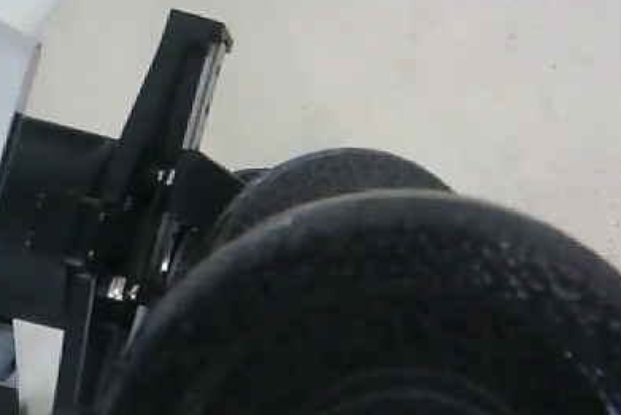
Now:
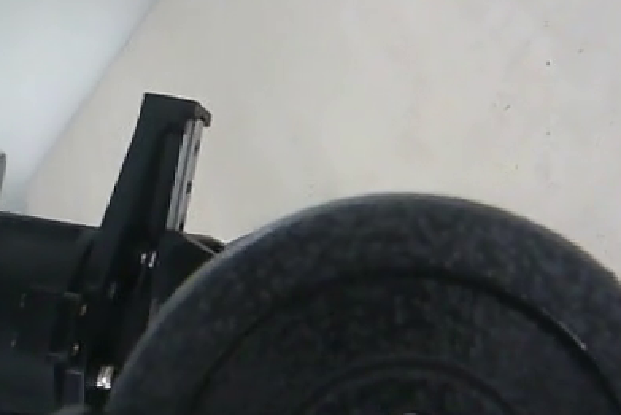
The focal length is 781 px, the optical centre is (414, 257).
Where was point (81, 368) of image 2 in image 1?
[94, 274]
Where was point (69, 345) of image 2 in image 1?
[84, 250]
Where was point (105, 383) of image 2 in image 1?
[116, 296]
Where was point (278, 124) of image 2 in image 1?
[271, 41]
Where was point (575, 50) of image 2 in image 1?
out of view
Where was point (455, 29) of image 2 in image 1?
out of view
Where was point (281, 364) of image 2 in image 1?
moved
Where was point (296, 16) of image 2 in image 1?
out of view
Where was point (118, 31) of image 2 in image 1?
out of view
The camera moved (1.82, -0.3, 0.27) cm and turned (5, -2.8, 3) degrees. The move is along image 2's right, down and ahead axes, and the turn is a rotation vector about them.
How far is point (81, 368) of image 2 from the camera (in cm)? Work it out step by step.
Match in image 1: (94, 274)
Lens distortion: small
With the camera's turn undone = (94, 274) rotated by (-5, 2.8, -3) degrees = (139, 357)
Parallax in x = 139 - 81 = 58 px
Pixels from centre = 139 - 414 = -275 px
Depth = (focal length × move right - pixels from centre × move ahead) / parallax = (781 × 1.82 - (-275) × 0.27) / 58 = (1421.42 - (-74.25)) / 58 = 1495.67 / 58 = 25.8 cm
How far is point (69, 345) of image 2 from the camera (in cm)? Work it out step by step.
Match in image 1: (84, 250)
Lens distortion: small
With the camera's turn undone = (84, 250) rotated by (-5, 2.8, -3) degrees = (129, 334)
Parallax in x = 129 - 69 = 60 px
Pixels from centre = 129 - 414 = -285 px
Depth = (focal length × move right - pixels from centre × move ahead) / parallax = (781 × 1.82 - (-285) × 0.27) / 60 = (1421.42 - (-76.95)) / 60 = 1498.37 / 60 = 25.0 cm
